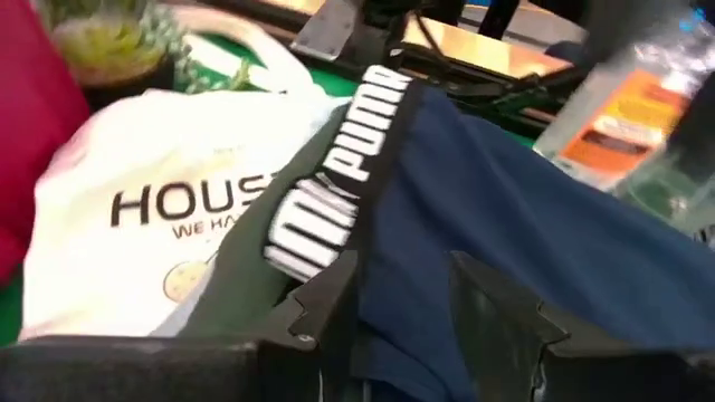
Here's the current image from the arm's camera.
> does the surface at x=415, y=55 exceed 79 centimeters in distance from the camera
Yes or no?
no
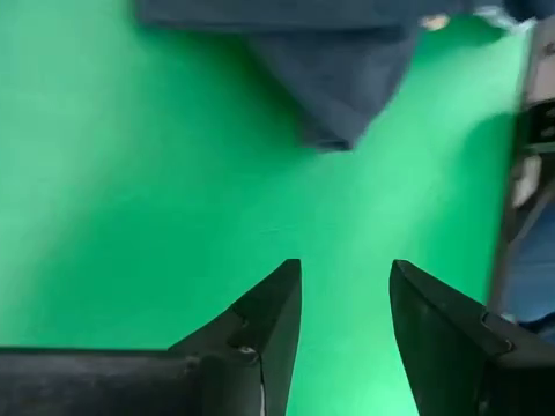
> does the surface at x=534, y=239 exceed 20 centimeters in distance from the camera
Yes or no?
yes
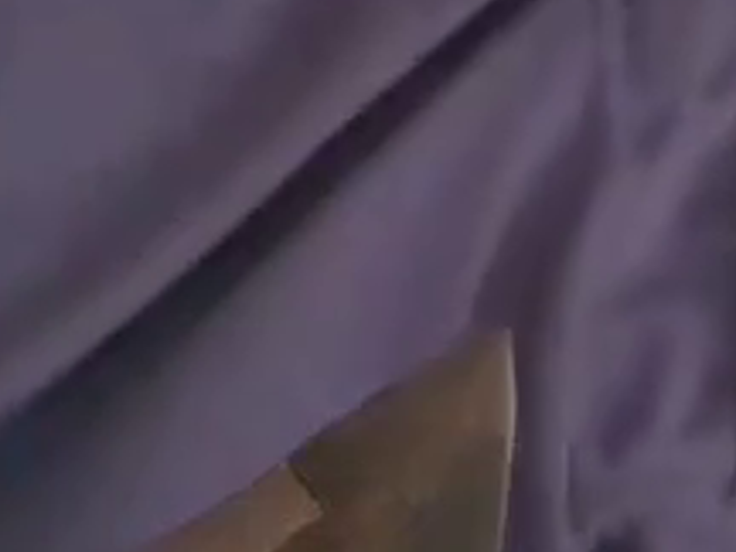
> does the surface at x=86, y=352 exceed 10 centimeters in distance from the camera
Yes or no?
yes
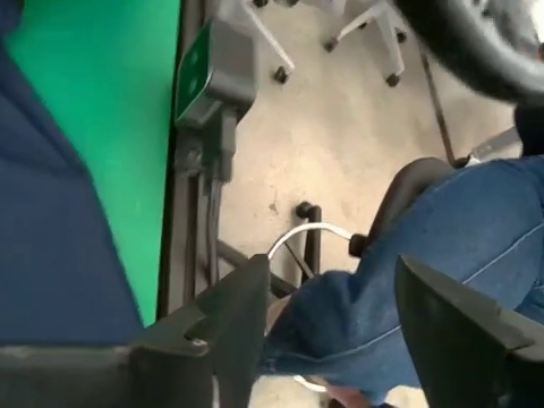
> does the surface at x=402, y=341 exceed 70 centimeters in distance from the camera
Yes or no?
no
